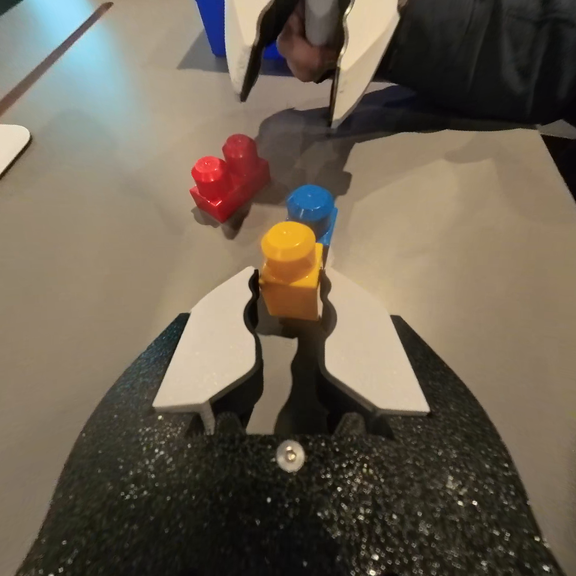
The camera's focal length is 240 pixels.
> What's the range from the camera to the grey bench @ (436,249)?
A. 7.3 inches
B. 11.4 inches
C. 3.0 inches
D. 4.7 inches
A
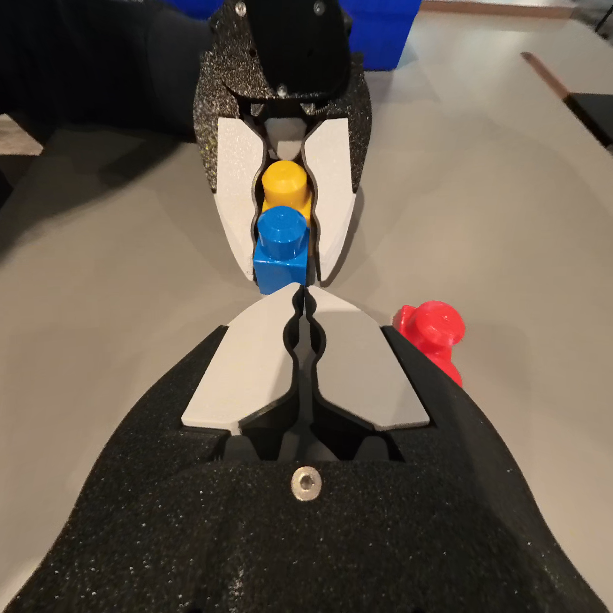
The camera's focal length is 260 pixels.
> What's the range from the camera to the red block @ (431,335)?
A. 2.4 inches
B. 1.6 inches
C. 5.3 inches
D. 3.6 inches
C
